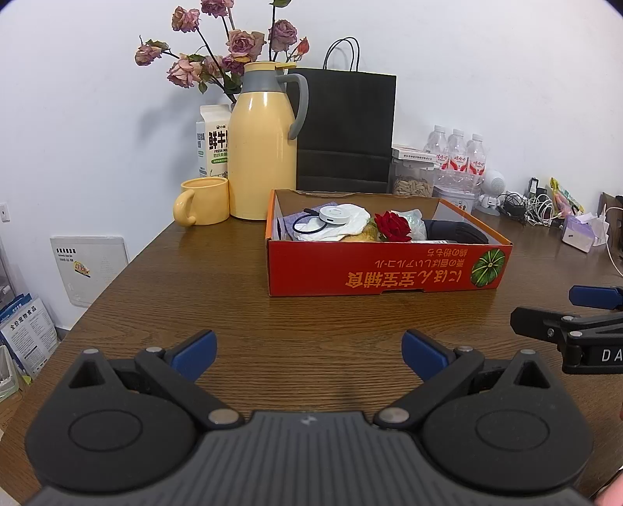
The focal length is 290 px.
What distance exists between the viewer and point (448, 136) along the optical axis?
711mm

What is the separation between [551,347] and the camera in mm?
244

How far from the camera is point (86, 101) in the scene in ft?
2.053

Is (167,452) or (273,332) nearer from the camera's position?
(167,452)

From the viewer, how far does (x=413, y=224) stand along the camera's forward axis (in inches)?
14.86

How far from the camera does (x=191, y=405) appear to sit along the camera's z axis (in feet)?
0.205

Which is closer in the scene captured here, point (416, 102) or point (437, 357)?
point (437, 357)

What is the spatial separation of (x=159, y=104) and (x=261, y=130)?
0.444 meters

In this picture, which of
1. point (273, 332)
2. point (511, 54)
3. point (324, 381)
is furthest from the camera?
point (511, 54)

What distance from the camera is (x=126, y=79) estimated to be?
617 mm

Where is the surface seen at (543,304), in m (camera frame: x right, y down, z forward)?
(0.345, 0.066, 0.325)

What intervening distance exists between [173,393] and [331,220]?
12.38 inches

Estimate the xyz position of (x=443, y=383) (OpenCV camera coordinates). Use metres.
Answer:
(0.038, 0.036, 0.072)

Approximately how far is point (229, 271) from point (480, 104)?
82.3 cm

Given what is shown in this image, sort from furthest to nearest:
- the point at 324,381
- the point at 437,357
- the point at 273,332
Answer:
the point at 273,332 → the point at 324,381 → the point at 437,357

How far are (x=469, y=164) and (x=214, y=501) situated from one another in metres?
0.867

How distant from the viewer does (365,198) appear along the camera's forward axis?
51.4 cm

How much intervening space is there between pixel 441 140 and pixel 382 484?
0.832m

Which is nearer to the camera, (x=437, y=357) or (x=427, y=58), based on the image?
(x=437, y=357)

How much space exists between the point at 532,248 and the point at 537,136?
0.493 m

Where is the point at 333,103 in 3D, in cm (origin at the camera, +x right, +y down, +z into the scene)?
(5.4, -35.7, 59.5)

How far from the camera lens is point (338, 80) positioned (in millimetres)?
571

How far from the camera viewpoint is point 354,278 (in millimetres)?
324
